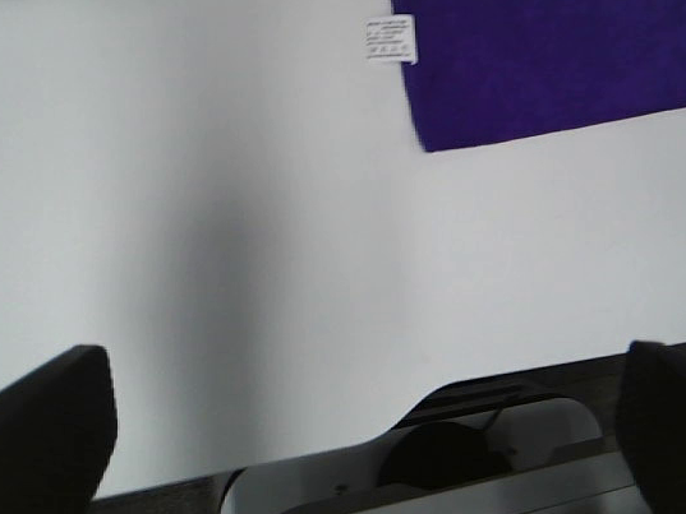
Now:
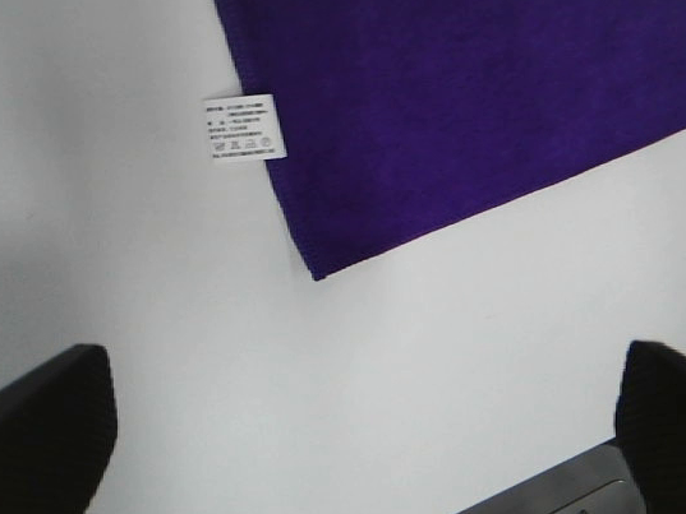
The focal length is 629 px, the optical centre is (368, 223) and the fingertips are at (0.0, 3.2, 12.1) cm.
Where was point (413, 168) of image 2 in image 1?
[507, 88]
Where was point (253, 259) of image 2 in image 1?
[384, 131]
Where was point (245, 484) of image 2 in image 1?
[358, 296]
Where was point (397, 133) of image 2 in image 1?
[498, 60]
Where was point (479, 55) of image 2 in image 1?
[568, 12]
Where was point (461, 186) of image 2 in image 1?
[544, 108]
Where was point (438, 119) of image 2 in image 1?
[531, 55]
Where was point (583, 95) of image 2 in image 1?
[649, 55]
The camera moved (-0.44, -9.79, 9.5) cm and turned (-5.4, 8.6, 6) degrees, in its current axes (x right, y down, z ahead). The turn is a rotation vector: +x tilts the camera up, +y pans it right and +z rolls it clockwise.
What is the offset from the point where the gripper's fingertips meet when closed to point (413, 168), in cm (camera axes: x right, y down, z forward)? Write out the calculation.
Same point in image 1: (507, 88)
Lens distortion: small
Without the rotation = (507, 88) rotated by (5.4, -8.6, -6) degrees = (395, 19)
Disparity in y = 19 − 168 = -149 px
Pixels from centre = 19 − 223 = -204 px
Depth = (focal length × move down − pixels from centre × move ahead) ÷ disparity = (629 × (-9.79) − (-204) × 9.5) ÷ (-149) = (-6157.91 − (-1938)) ÷ (-149) = -4219.91 ÷ (-149) = 28.3 cm
Right of the camera = (x − centre x) × depth ÷ focal length = (413 − 368) × 28.3 ÷ 629 = 2.0 cm
Down from the camera = (y − centre y) × depth ÷ focal length = (168 − 223) × 28.3 ÷ 629 = -2.5 cm
Offset = (right, down, depth) − fingertips = (2.0, -2.5, 28.3) − (0.0, 3.2, 12.1) = (2.0, -5.7, 16.2) cm
Would closing now pinch that exact spot? no
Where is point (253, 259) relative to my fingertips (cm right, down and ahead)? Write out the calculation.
Same point in image 1: (384, 131)
Lens distortion: small
Without the rotation = (384, 131) rotated by (5.4, -8.6, -6) degrees = (275, 72)
Disparity in y = 72 − 259 = -187 px
Pixels from centre = 72 − 223 = -151 px
Depth = (focal length × move down − pixels from centre × move ahead) ÷ disparity = (629 × (-9.79) − (-151) × 9.5) ÷ (-187) = (-6157.91 − (-1434.5)) ÷ (-187) = -4723.41 ÷ (-187) = 25.3 cm
Right of the camera = (x − centre x) × depth ÷ focal length = (253 − 368) × 25.3 ÷ 629 = -4.6 cm
Down from the camera = (y − centre y) × depth ÷ focal length = (259 − 223) × 25.3 ÷ 629 = 1.4 cm
Offset = (right, down, depth) − fingertips = (-4.6, 1.4, 25.3) − (0.0, 3.2, 12.1) = (-4.6, -1.8, 13.2) cm
Would closing now pinch that exact spot? no
